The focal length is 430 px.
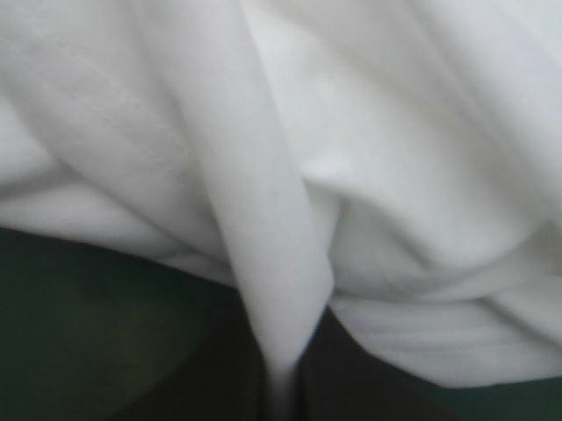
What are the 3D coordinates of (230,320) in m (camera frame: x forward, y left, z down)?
(0.090, 0.010, 0.027)

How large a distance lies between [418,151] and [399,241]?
2.1cm

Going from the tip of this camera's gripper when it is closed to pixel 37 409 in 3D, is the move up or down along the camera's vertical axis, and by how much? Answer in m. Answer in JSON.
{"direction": "down", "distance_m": 0.030}

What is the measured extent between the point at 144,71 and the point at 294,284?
5.2 cm

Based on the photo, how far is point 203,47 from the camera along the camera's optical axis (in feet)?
0.26

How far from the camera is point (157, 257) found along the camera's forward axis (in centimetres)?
11.2

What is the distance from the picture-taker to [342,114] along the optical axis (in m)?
0.10

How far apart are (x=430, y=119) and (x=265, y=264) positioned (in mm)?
50

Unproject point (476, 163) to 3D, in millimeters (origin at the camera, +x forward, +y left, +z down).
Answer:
(99, -45, -6)

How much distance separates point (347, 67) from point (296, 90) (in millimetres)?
14

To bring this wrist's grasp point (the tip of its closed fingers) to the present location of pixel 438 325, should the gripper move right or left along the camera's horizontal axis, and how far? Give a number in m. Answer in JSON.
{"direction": "right", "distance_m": 0.042}

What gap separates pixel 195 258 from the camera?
112mm

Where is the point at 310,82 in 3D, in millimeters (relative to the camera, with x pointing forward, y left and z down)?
(94, -7, -23)

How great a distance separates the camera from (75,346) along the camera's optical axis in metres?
0.12

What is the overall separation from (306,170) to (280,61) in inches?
0.92

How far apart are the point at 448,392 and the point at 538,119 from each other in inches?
3.23

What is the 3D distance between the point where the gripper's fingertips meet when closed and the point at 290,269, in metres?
0.04

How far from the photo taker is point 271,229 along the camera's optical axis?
8.4cm

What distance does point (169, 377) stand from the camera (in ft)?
0.23

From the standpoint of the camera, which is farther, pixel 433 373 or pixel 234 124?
pixel 433 373

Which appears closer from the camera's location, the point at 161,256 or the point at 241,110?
the point at 241,110

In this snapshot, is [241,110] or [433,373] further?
[433,373]

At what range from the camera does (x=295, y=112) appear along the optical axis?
9.1 centimetres

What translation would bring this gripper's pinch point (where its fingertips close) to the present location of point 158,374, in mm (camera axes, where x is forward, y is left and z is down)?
(3, 35, 21)

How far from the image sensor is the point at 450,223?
0.10 m
